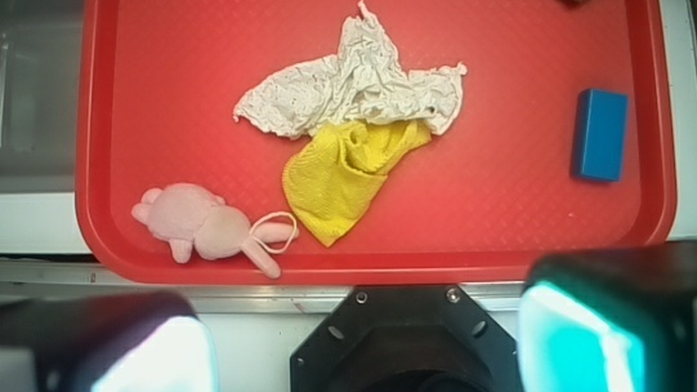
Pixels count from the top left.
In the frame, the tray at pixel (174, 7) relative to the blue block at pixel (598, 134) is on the left.
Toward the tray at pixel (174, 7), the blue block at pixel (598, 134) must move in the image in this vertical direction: up.
